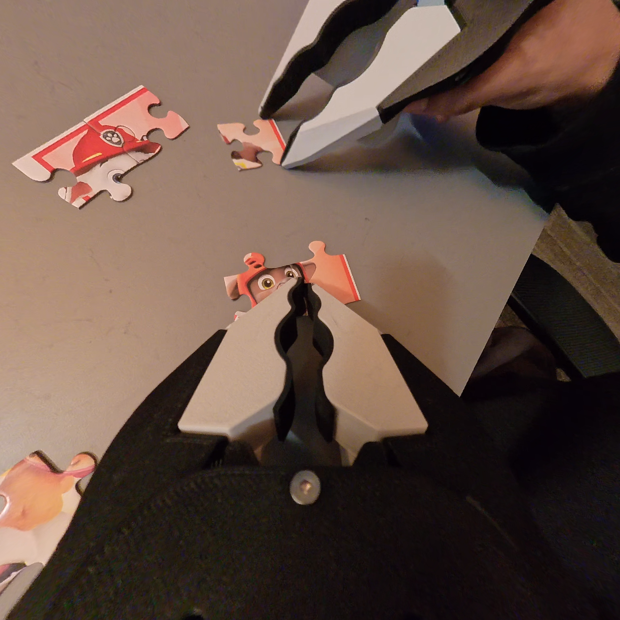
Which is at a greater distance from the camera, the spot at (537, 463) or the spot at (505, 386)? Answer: spot at (505, 386)
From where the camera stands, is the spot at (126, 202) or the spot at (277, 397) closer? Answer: spot at (277, 397)
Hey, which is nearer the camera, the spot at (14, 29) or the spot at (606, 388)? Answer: spot at (14, 29)
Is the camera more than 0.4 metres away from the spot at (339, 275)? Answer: No.
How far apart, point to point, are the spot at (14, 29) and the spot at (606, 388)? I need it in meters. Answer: 0.417
